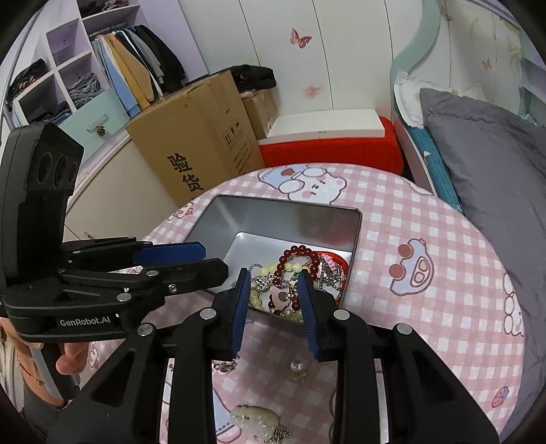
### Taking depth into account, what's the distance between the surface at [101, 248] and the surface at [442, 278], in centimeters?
29.4 centimeters

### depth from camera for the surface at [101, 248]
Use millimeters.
114 millimeters

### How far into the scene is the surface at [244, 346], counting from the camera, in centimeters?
16.9 centimeters

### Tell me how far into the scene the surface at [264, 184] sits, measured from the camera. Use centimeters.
30.5 centimeters

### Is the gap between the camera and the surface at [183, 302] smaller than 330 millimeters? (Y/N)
Y

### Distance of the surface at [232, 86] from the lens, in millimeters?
784 millimeters

